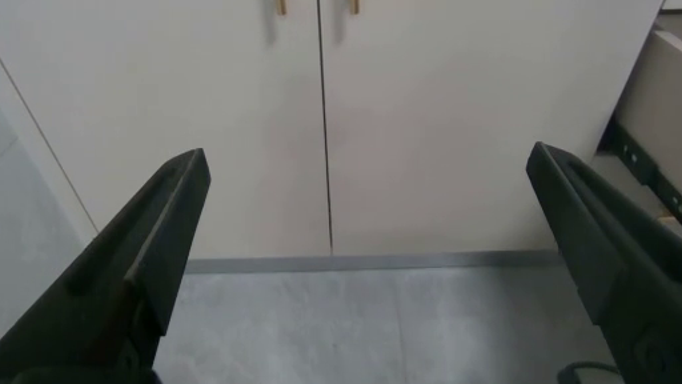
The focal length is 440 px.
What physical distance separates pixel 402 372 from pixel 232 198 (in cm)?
40.5

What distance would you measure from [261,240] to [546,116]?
0.48 meters

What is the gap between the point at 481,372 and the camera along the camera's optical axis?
733mm

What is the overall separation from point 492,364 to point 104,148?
0.70 metres

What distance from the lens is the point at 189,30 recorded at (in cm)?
49.9

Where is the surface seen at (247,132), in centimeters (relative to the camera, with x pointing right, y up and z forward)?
(-13.0, 8.2, 59.7)

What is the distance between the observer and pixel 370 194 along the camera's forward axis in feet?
2.24

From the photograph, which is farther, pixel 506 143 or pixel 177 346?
pixel 177 346

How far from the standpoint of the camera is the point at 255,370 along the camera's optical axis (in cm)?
74.2

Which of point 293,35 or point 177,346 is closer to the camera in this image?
point 293,35

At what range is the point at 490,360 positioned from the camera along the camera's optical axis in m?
0.75

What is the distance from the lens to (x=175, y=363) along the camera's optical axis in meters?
0.75

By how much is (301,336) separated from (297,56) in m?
0.49

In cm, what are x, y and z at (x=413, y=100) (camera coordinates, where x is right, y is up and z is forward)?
(9.4, 12.0, 57.0)

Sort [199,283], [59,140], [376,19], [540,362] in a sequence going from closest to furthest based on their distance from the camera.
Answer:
[376,19]
[59,140]
[540,362]
[199,283]

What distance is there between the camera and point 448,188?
2.225 ft

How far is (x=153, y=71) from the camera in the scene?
1.750 feet

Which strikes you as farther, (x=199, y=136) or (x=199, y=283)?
(x=199, y=283)

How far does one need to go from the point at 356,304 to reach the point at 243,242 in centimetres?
24.6

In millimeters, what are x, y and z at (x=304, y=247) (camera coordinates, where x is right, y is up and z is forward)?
(-65, -96, 763)

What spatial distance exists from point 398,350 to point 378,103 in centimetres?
44.0

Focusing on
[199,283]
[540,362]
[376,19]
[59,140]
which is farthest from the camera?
[199,283]

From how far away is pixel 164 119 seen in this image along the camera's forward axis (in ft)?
1.91
